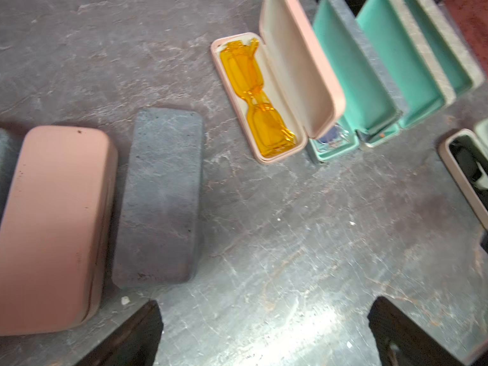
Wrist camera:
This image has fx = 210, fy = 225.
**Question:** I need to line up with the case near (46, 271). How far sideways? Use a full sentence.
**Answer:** The lateral move that lines the hand up with the case near (46, 271) is 0.178 metres left.

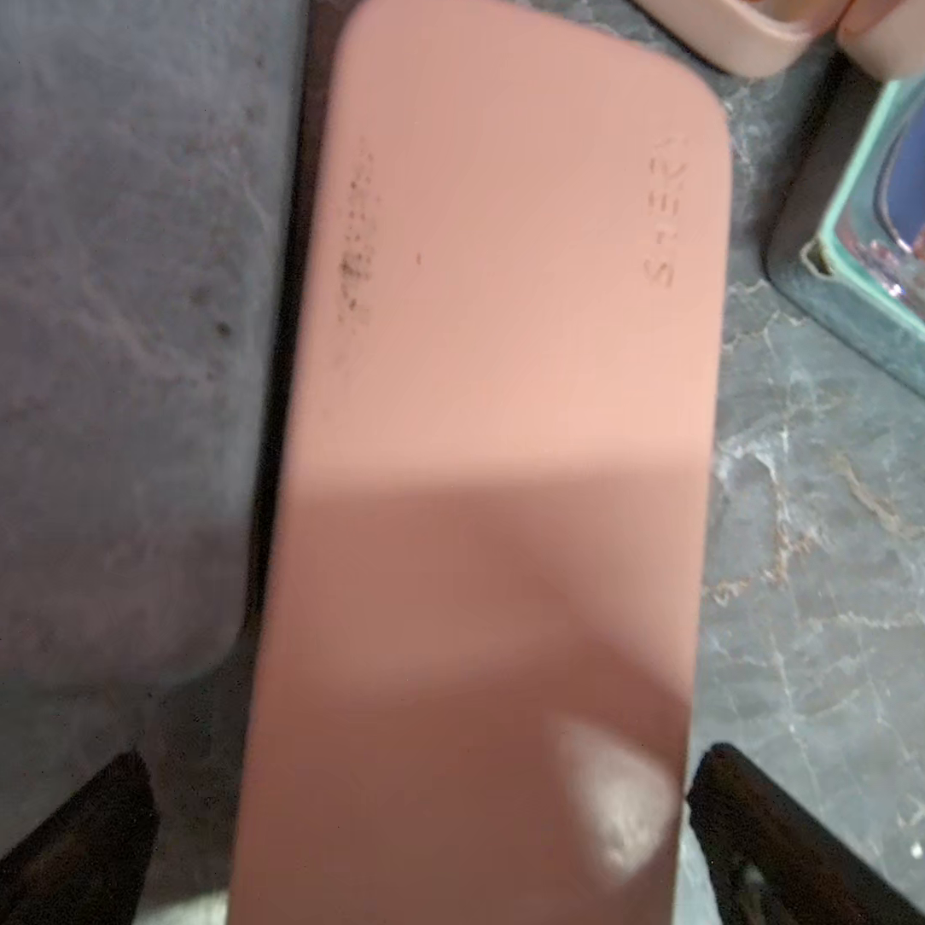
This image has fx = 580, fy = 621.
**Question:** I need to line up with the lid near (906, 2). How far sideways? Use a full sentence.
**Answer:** The lateral move that lines the hand up with the lid near (906, 2) is 0.082 metres right.

